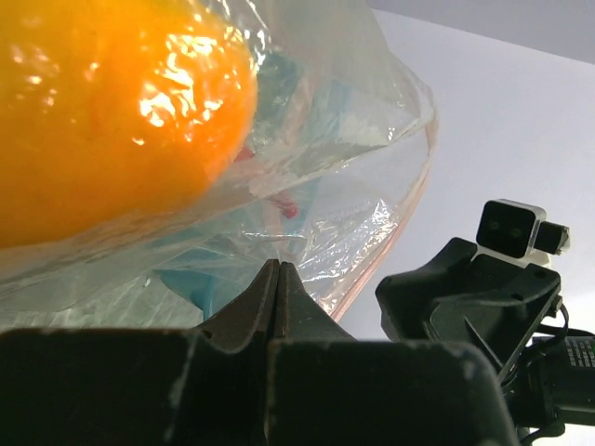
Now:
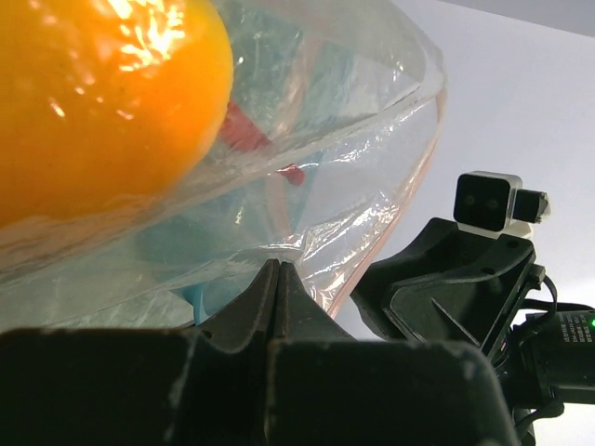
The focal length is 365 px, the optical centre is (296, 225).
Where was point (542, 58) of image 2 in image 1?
[535, 79]
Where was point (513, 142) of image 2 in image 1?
[508, 159]
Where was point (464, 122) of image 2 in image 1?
[461, 139]
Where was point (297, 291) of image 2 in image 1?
on the gripper
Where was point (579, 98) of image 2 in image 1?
[571, 118]
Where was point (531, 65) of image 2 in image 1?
[524, 86]
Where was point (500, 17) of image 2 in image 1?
[495, 40]
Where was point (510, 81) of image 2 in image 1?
[505, 101]
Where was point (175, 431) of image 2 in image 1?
on the gripper
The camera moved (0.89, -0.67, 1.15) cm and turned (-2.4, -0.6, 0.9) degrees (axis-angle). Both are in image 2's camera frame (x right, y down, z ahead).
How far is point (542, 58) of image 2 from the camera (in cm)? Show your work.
In image 1: (535, 79)
Lens distortion: small
Without the rotation = (535, 79) rotated by (2.4, 0.6, -0.9) degrees = (542, 56)
Shift in y = 56 - 58 = -2 px, too small to triangulate
Estimated depth ≈ 71.0 cm
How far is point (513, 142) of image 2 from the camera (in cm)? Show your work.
In image 1: (508, 159)
Lens distortion: small
Without the rotation = (508, 159) rotated by (2.4, 0.6, -0.9) degrees = (514, 139)
Shift in y = 139 - 142 = -3 px, too small to triangulate
Estimated depth ≈ 71.5 cm
